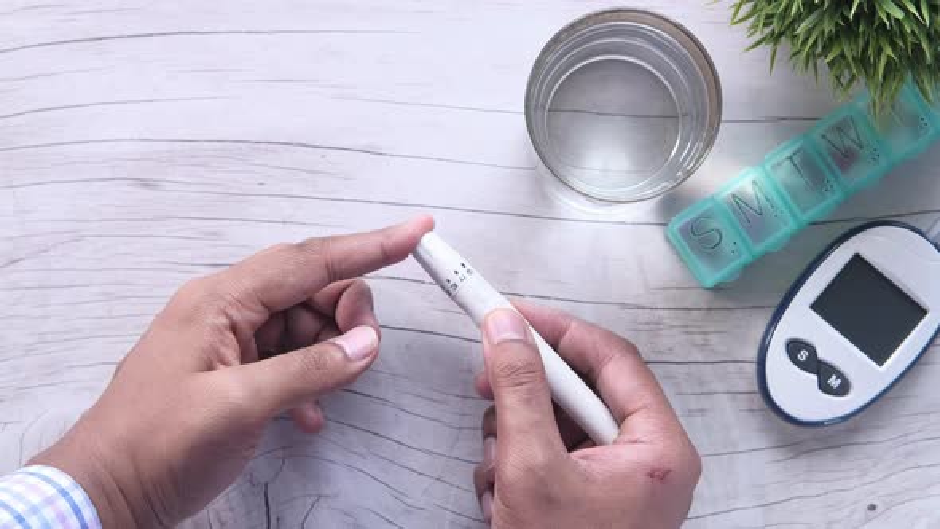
(1) How much length does the white lancet pen at 491,301 have in cm? Roughly is fine.
Solution: Somewhere around 10 cm.
(2) What would you say the width of the meter display screen at 869,309 is in cm? Roughly is fine.
Solution: 4 cm, roughly.
(3) open gripper how much for the glass of water at 623,105 in cm? Roughly is fine.
Solution: 8 cm or so.
